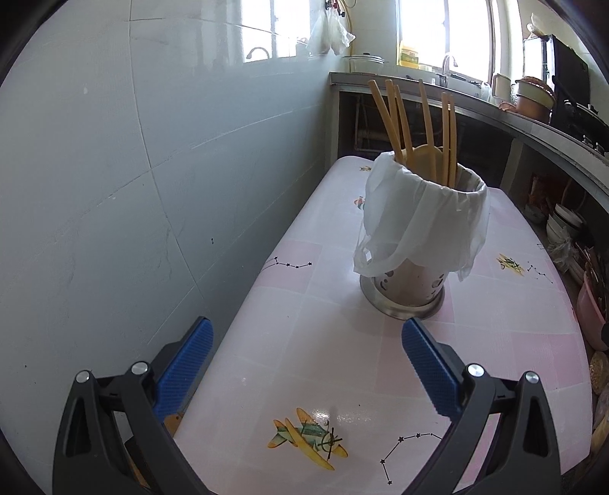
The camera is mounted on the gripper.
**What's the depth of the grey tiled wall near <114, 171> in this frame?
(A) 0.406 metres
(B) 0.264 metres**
B

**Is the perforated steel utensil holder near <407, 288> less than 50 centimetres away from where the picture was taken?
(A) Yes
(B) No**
A

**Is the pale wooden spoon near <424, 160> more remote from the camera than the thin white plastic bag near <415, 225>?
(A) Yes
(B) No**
A

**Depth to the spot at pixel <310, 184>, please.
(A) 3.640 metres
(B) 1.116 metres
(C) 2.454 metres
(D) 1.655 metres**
B

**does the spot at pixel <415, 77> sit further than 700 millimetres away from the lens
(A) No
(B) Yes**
B

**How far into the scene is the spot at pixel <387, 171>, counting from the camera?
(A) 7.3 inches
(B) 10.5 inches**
A

